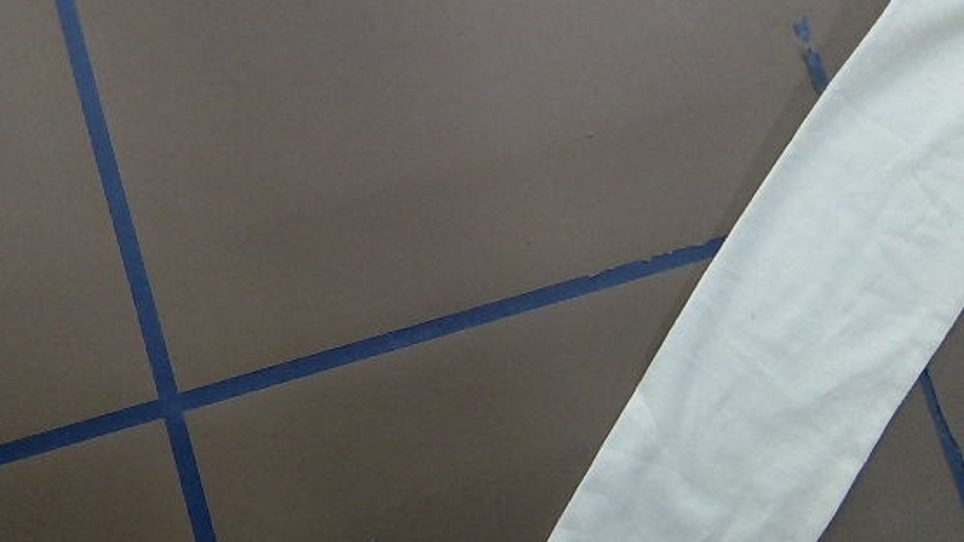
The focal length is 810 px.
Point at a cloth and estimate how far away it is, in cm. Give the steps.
Pixel: (784, 367)
Endpoints: (722, 247), (920, 366)
Size in the image = √((920 − 722)² + (366 − 247)²) = 231 px
Physical size ≈ 12.9 cm
Distance = focal length × physical size / size in the image = 810 × 12.9 / 231 = 45.2 cm
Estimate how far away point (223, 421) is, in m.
0.41
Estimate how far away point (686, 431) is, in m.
0.43
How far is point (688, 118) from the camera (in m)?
0.46
